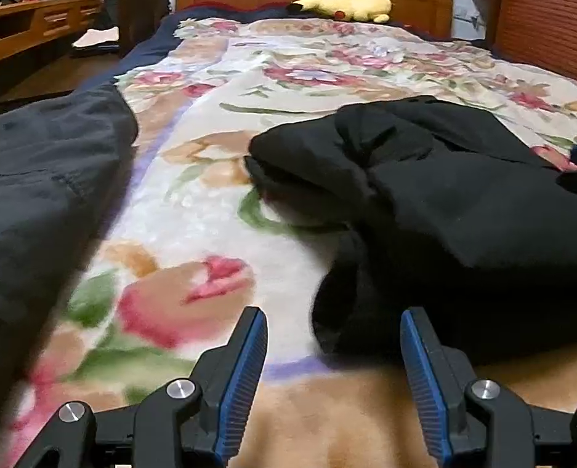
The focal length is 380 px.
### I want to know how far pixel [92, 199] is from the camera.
9.1 inches

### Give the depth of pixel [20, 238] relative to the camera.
6.2 inches

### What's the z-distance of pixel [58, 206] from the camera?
7.6 inches

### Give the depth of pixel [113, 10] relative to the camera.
57.1 inches

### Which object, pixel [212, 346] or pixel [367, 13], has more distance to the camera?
pixel [367, 13]

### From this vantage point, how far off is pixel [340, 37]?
49.5 inches

